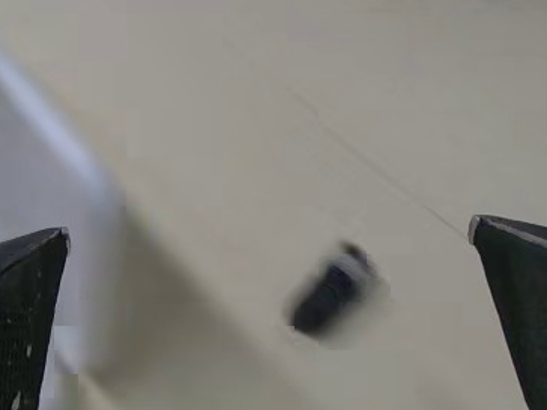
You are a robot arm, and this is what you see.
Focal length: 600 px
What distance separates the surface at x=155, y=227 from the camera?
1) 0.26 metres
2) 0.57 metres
1
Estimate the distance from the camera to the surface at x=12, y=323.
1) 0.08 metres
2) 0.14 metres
1
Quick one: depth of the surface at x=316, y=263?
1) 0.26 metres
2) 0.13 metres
1
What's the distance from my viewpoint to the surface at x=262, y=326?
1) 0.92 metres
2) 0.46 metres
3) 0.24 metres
3
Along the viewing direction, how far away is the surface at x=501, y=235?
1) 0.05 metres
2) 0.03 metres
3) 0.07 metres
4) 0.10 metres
4
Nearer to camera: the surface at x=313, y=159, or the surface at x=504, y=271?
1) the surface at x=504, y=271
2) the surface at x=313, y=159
1
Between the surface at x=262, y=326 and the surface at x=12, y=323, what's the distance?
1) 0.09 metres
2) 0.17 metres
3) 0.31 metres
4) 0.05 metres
2
